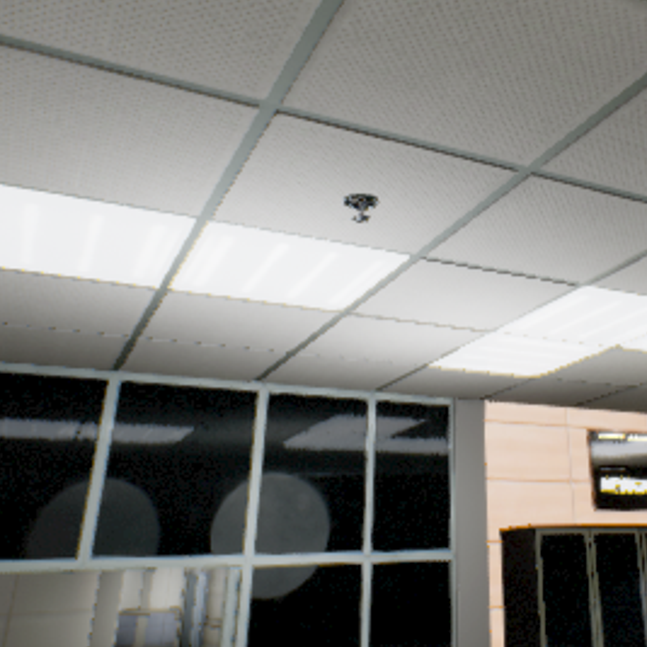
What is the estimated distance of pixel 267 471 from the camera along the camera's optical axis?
6.39 m

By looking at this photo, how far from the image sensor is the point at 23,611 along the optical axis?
11211mm

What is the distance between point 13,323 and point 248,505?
7.21ft

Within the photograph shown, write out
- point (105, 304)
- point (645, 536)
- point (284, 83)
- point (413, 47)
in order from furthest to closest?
1. point (645, 536)
2. point (105, 304)
3. point (284, 83)
4. point (413, 47)

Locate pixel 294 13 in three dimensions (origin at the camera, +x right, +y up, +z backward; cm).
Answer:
(-7, 85, -208)

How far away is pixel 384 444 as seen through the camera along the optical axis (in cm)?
674

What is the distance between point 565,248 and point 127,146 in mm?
1972

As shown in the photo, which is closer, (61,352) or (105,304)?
(105,304)

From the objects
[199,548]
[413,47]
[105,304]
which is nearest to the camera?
[413,47]

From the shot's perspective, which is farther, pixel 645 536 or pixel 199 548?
pixel 645 536

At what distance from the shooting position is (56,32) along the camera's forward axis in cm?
227

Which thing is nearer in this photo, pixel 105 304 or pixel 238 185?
pixel 238 185

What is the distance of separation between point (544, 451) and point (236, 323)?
3.60 metres

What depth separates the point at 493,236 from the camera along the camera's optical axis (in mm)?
3468

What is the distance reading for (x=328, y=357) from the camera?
569cm

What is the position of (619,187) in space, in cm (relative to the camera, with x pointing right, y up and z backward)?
(119, 54, -292)

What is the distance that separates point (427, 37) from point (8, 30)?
1152mm

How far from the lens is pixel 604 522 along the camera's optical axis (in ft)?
23.6

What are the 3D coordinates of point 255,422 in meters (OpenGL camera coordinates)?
(-0.45, -0.72, -6.45)

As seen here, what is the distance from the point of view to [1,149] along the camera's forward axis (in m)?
2.96

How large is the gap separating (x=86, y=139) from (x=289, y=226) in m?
0.94

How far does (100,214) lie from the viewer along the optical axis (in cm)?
347

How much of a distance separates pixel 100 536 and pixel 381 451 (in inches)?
83.2
